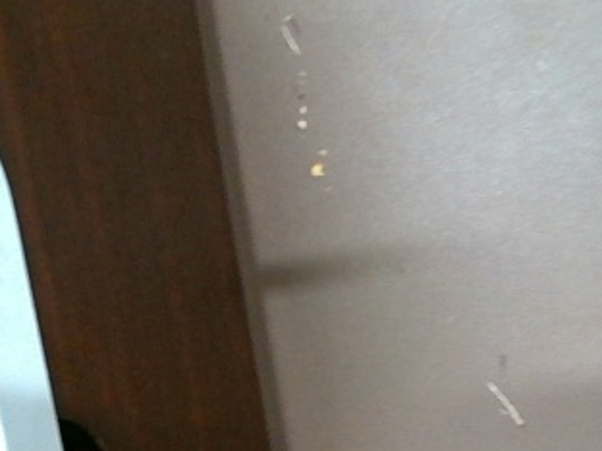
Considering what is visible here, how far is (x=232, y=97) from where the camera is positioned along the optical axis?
27.5cm

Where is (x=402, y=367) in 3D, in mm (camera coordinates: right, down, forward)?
(34, 48, 249)

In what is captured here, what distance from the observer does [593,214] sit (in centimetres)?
22.4

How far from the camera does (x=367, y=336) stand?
0.836ft

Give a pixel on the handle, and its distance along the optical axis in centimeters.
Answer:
[12, 430], 11.8 centimeters

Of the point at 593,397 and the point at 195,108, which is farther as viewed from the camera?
the point at 195,108

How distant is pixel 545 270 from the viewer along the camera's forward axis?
0.230 m

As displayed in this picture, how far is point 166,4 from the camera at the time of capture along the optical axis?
0.255 meters

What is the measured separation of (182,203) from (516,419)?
0.127 m

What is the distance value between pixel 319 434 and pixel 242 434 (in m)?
0.032

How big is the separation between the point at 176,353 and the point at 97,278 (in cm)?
3.8

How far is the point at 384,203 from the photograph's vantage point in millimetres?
252

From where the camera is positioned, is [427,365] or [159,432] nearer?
[159,432]

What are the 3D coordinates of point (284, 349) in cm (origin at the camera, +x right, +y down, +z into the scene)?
(-0.6, 4.5, 26.8)

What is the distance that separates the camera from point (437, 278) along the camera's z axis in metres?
0.245

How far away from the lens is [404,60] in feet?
0.816

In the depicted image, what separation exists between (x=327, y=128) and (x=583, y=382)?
119mm

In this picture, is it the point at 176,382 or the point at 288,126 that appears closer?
the point at 176,382
